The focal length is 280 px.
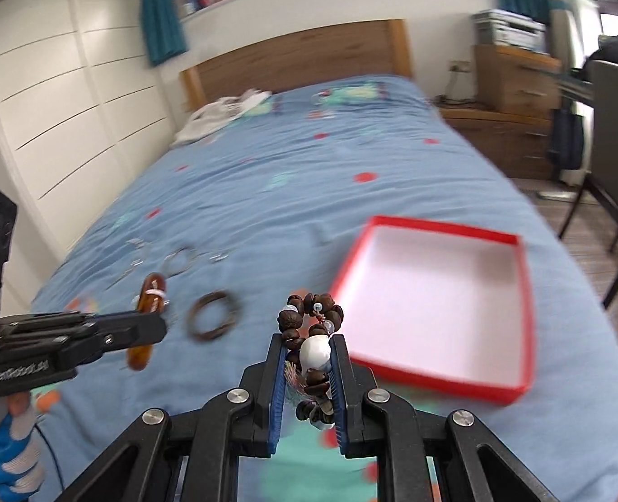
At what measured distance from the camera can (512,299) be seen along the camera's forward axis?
0.249 meters

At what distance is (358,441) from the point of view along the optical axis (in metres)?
0.061

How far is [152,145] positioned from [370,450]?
2161mm

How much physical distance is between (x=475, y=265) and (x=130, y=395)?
46.7cm

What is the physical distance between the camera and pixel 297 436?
207mm

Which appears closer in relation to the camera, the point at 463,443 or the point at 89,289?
the point at 463,443

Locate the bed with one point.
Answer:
[392,198]

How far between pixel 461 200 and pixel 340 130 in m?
0.578

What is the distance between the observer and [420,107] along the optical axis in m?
1.093

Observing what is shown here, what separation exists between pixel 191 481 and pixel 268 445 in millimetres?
25

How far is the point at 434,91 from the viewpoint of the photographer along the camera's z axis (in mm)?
1510

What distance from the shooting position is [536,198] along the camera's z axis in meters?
1.186

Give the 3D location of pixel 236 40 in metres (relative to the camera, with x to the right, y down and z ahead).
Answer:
(-0.491, -1.457, 1.464)

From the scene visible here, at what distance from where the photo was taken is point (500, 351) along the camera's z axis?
21.3cm

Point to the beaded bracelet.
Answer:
[313,323]

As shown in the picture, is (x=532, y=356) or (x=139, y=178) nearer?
(x=532, y=356)

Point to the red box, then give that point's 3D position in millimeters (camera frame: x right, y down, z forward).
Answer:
(522, 305), at (220, 52, 221)

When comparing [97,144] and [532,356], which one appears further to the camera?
[97,144]

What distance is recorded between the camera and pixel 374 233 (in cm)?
37.4

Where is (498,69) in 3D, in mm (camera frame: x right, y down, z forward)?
(1053, -1047, 1045)
